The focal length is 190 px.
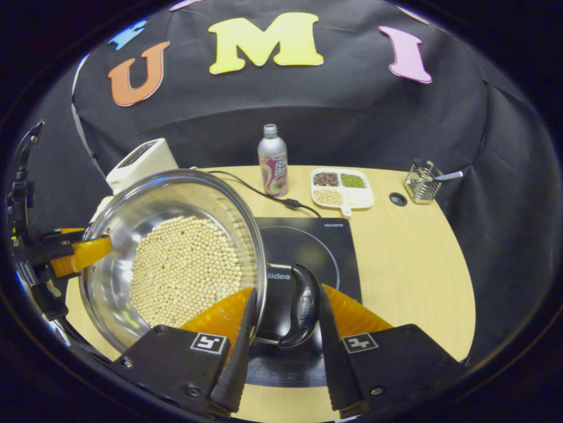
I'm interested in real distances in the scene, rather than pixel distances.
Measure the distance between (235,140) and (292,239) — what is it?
1.569 ft

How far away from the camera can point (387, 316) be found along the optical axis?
0.239 m

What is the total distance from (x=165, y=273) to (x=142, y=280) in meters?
0.042

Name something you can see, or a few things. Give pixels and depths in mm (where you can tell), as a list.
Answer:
- bottle [272, 159]: 398 mm
- black induction cooktop [328, 247]: 311 mm
- divided dish [342, 188]: 468 mm
- small wire basket [420, 182]
- pot [141, 222]: 211 mm

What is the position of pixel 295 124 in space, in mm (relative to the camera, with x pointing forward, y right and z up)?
(561, 45, 321)

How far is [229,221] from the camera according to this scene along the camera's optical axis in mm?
199

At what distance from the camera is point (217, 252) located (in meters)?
0.204

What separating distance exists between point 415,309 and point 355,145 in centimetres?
58.9

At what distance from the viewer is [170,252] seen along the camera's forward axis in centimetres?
20.5

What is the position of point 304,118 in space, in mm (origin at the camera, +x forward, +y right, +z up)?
(540, 74, 337)

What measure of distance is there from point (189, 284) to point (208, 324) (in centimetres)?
12.0

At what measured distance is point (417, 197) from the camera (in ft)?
1.344

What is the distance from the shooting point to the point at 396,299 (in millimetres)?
261

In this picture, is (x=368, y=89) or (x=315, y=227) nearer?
(x=315, y=227)

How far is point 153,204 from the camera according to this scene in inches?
8.27

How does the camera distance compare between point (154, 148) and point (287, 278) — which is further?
point (154, 148)

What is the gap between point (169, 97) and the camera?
459 millimetres

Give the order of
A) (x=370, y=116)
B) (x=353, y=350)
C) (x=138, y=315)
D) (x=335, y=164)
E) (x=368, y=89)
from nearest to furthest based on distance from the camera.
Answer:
(x=353, y=350)
(x=138, y=315)
(x=368, y=89)
(x=370, y=116)
(x=335, y=164)
